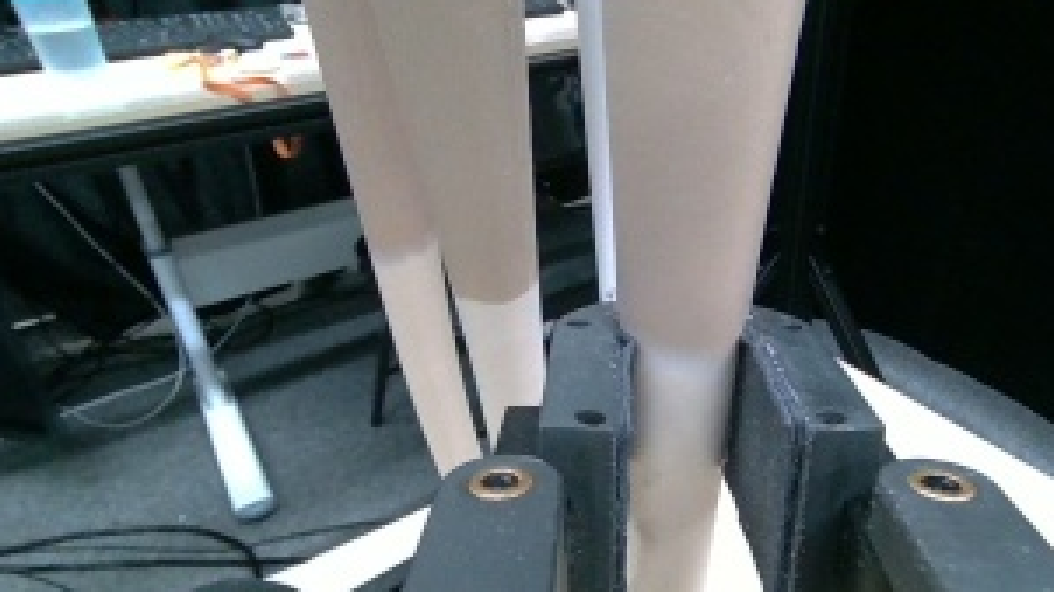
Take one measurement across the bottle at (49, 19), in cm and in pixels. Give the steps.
Actual span ≈ 8.4 cm
Edge pixels: (28, 31), (84, 2)
Span in the image = √((84 - 28)² + (31 - 2)²) = 63 px
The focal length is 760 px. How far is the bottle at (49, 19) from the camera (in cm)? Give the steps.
Depth = focal length × actual span / span in the image = 760 × 8.4 / 63 = 101.3 cm
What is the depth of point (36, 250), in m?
1.650
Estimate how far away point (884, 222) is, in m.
1.524
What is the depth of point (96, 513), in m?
1.421
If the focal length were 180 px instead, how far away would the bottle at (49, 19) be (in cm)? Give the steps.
Depth = focal length × actual span / span in the image = 180 × 8.4 / 63 = 24.0 cm
